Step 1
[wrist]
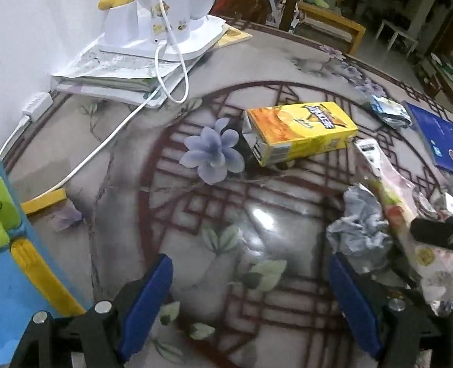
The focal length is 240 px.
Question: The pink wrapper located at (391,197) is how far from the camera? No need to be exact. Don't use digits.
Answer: Six inches.

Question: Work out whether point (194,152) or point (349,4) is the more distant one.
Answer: Point (349,4).

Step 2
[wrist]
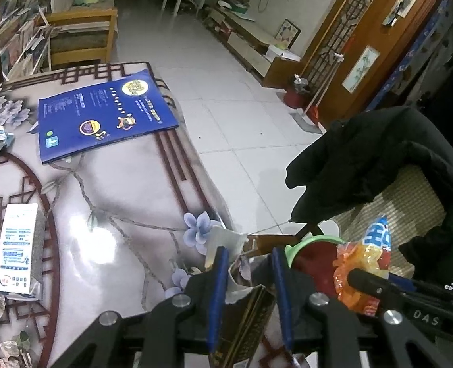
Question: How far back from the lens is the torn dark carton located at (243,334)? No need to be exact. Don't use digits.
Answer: Four inches.

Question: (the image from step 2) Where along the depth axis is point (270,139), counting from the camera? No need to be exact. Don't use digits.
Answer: Seventy-two inches.

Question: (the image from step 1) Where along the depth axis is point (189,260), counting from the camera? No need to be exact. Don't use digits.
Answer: Eight inches.

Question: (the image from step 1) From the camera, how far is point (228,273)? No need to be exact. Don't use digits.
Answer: Eight inches.

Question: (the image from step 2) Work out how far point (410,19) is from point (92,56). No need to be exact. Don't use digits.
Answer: One hundred inches.

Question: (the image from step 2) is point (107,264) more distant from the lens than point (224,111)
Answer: Nope.

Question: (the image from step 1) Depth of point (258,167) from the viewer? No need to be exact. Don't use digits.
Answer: Ten inches.

